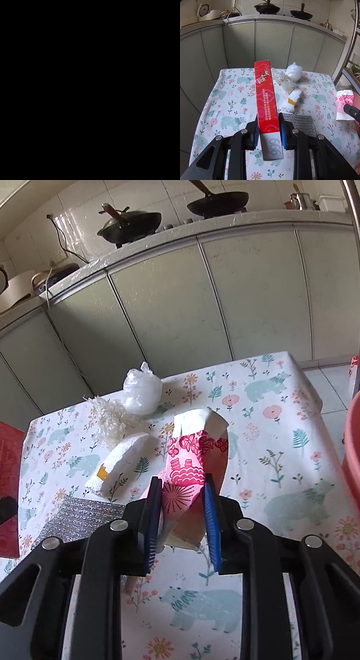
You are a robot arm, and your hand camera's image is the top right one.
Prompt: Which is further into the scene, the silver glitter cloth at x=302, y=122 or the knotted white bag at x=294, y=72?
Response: The knotted white bag.

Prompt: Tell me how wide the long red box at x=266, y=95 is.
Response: 2.3 centimeters.

